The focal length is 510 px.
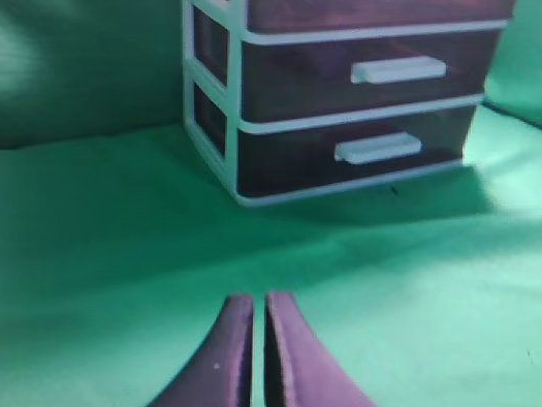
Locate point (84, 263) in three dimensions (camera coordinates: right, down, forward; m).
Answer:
(-0.176, 0.057, 0.474)

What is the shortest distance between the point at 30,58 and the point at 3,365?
39.7cm

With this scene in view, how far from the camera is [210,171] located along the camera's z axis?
0.634 metres

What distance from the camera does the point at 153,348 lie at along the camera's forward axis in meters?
0.399

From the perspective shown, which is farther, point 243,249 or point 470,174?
point 470,174

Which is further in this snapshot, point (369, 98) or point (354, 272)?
point (369, 98)

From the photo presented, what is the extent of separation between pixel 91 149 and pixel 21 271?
0.241 meters

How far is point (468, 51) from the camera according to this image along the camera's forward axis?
0.592 metres

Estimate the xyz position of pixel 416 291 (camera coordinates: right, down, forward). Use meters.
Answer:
(0.134, 0.082, 0.478)

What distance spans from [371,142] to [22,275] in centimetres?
39.4

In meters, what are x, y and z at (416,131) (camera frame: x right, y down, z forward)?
(0.178, -0.088, 0.629)

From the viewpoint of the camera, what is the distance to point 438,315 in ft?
1.493

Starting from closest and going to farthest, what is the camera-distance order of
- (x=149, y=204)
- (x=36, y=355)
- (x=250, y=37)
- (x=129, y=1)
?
(x=36, y=355), (x=250, y=37), (x=149, y=204), (x=129, y=1)

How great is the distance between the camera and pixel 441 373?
40.3cm

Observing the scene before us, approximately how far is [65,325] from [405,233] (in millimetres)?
347

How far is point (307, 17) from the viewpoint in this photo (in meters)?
0.486

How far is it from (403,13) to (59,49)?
413mm

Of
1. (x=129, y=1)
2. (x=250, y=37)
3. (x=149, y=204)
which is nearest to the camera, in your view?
(x=250, y=37)

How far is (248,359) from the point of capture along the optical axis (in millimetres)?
91

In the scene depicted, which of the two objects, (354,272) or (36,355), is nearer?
(36,355)

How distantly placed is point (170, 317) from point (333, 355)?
138 millimetres

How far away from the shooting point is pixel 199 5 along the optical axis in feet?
1.917

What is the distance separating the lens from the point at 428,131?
63.8 cm
